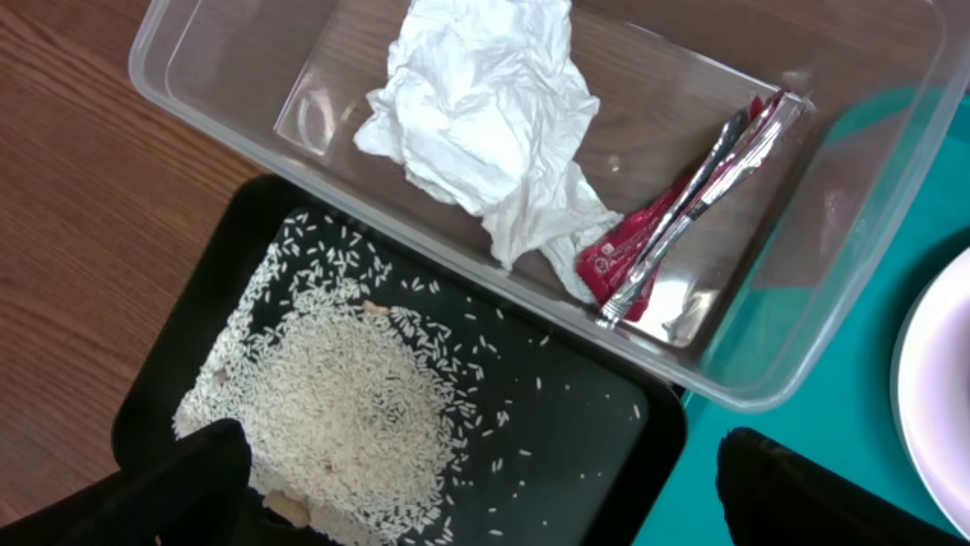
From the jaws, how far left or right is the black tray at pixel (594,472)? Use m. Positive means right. 0.061
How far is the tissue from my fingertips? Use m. 0.212
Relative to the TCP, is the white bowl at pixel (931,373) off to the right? yes
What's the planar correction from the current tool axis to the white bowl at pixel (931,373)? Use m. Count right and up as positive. (0.224, -0.080)
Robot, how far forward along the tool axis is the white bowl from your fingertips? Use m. 0.128
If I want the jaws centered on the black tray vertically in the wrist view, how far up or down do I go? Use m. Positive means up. -0.150
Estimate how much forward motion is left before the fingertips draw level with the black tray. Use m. 0.129
